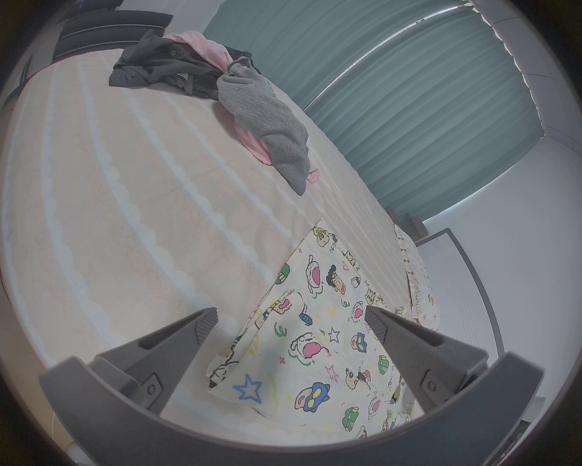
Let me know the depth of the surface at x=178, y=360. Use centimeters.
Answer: about 5.1 centimeters
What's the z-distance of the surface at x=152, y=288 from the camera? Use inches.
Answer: about 4.0 inches
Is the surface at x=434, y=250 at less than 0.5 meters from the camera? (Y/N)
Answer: N
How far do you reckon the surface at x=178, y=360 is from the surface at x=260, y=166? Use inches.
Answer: about 12.2 inches
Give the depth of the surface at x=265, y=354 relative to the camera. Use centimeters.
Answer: about 12.2 centimeters
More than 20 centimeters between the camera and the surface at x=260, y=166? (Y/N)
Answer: Y
